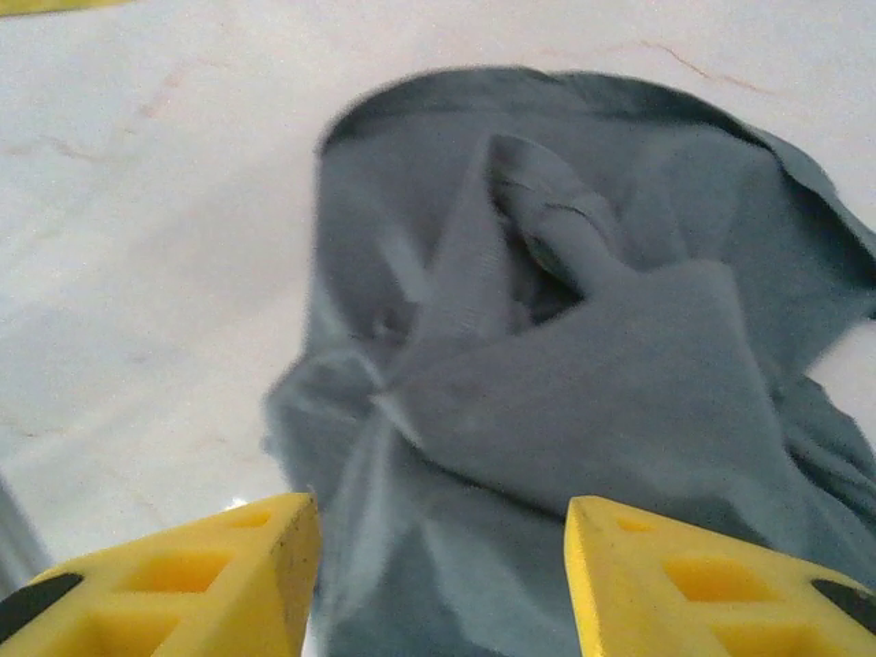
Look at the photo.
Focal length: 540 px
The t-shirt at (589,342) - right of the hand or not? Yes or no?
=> yes
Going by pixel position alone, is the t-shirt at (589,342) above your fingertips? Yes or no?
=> Yes.
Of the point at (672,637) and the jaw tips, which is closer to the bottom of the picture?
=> The point at (672,637) is closer to the bottom edge than the jaw tips.
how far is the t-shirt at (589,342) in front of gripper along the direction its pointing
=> Looks like 7.4 centimetres.
